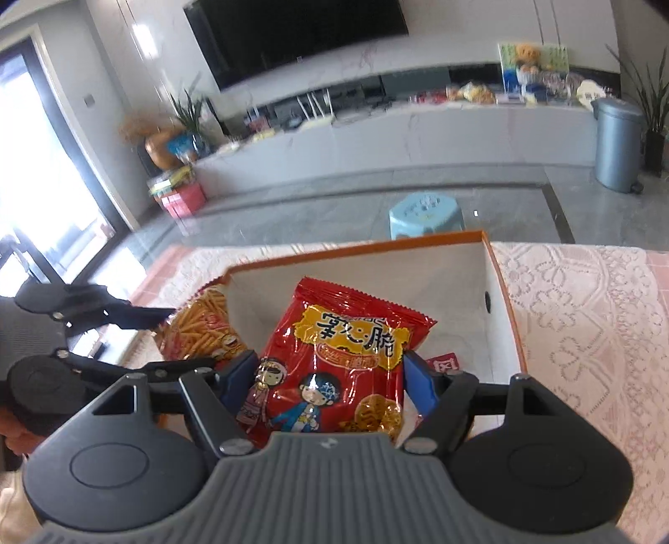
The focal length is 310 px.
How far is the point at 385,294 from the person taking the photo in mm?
341

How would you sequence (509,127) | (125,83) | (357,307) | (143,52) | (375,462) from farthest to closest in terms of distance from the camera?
1. (125,83)
2. (143,52)
3. (509,127)
4. (357,307)
5. (375,462)

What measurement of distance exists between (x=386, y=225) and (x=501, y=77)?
1.081 metres

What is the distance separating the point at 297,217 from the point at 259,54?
1.002 m

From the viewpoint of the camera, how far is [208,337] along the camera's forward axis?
0.215 m

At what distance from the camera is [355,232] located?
4.206ft

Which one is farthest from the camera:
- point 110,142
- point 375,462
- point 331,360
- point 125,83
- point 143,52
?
point 110,142

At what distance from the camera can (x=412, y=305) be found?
345 mm

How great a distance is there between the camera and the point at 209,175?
1954mm

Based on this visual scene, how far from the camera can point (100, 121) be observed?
1867mm

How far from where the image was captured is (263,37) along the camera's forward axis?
4.285 ft

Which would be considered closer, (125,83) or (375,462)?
(375,462)

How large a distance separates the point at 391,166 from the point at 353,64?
62.3 centimetres

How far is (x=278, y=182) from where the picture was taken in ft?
6.085

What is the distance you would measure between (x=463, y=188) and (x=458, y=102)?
460mm

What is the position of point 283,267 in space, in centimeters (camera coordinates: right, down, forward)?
(-5.2, -1.5, 34.3)

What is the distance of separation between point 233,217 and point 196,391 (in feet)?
6.006

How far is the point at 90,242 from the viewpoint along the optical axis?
7.484 ft

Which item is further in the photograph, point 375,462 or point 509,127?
point 509,127

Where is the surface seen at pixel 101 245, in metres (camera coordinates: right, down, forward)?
(-2.039, -0.321, 2.229)

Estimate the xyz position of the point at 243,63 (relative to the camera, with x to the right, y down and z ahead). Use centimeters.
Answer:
(-50.7, -127.5, 145.7)

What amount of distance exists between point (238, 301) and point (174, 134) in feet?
7.173

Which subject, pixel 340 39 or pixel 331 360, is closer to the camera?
pixel 331 360
